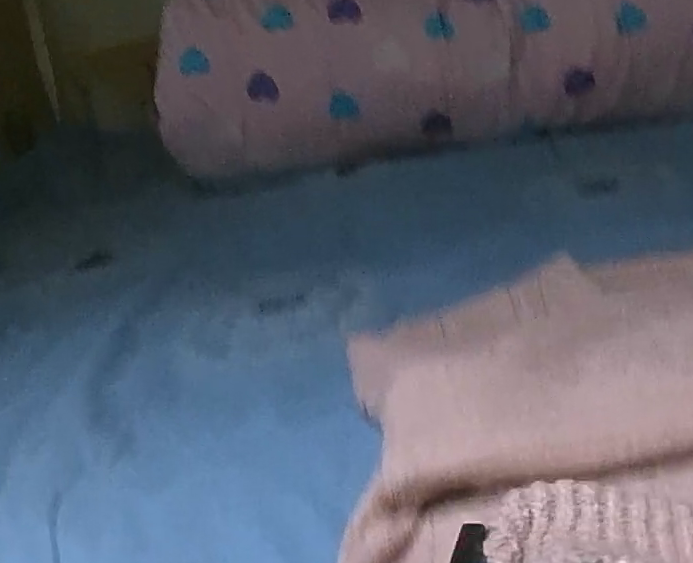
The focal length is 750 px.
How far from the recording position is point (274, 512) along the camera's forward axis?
0.358 metres

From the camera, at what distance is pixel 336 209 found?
2.758 ft

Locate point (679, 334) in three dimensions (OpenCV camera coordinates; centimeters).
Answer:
(18.3, 2.7, 38.3)

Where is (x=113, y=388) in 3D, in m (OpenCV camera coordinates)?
(-0.179, 0.075, 0.545)

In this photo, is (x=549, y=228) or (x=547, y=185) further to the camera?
(x=547, y=185)

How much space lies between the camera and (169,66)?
0.968m

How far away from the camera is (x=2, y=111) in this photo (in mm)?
1452

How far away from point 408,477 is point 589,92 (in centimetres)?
71.9

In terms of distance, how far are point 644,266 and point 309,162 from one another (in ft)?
1.904

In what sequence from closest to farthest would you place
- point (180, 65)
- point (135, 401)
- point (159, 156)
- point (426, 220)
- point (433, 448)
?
point (433, 448), point (135, 401), point (426, 220), point (180, 65), point (159, 156)

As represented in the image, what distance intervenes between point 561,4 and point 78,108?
119.0 cm

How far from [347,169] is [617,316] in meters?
0.603

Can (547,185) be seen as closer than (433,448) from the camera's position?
No

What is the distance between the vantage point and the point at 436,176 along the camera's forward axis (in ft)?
2.894

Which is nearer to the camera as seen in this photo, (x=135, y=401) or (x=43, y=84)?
(x=135, y=401)

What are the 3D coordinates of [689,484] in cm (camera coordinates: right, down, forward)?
(14.7, 8.7, 29.0)

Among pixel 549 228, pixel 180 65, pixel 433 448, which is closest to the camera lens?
pixel 433 448

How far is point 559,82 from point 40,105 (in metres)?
1.206

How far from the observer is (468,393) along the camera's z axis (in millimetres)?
353

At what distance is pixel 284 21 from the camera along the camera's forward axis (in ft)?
3.053

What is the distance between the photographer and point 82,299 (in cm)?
76.1

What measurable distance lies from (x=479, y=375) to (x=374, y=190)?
53.3 cm

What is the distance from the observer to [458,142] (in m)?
0.961
